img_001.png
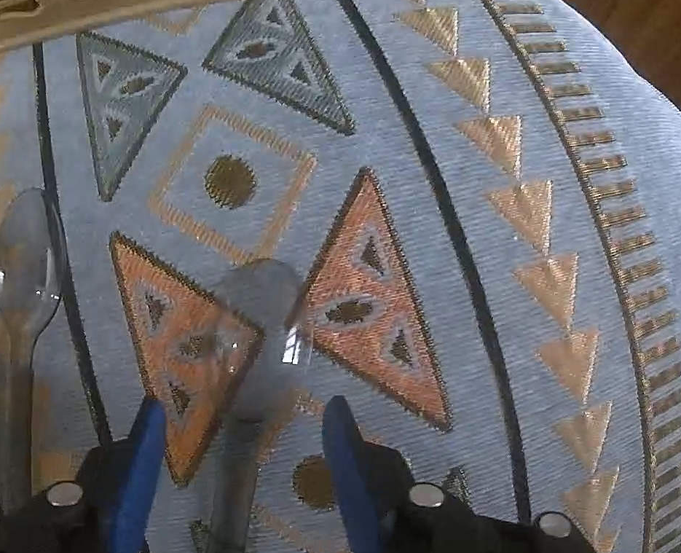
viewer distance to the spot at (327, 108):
16.2cm
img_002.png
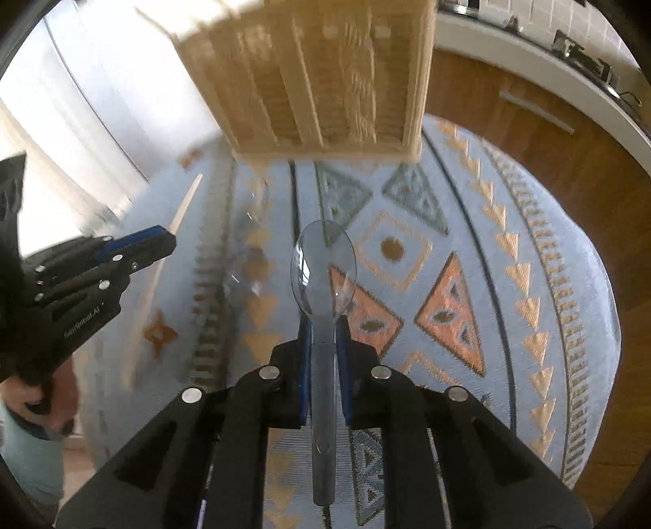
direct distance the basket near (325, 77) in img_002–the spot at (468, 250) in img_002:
16.8cm
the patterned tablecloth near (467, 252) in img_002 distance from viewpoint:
17.3cm
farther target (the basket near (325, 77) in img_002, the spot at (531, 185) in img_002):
The spot at (531, 185) in img_002
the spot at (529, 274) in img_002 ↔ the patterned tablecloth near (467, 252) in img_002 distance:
6.2cm
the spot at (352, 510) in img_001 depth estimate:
8.7cm
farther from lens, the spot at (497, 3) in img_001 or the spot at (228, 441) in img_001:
The spot at (497, 3) in img_001
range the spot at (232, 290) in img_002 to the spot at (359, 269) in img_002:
10.0cm
